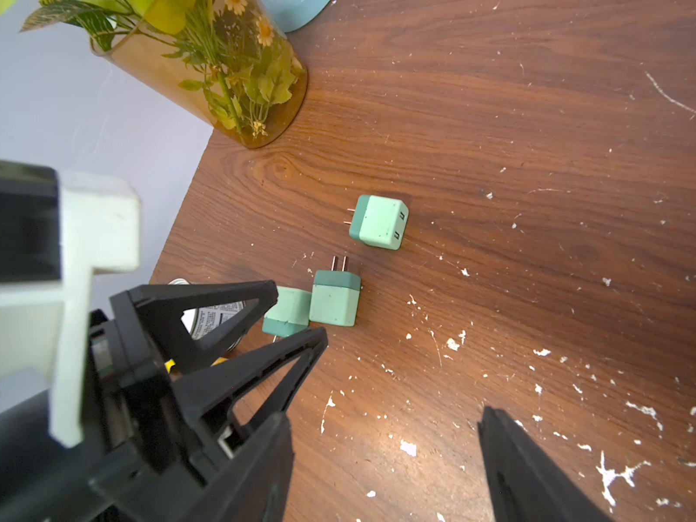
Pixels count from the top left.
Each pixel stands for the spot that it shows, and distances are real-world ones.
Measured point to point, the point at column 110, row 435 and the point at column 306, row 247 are 0.255 m apart.
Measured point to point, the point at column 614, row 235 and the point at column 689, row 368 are 0.091 m apart.
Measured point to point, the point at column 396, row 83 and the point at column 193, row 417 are 0.372 m apart.
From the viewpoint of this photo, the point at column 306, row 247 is 0.361 m away.
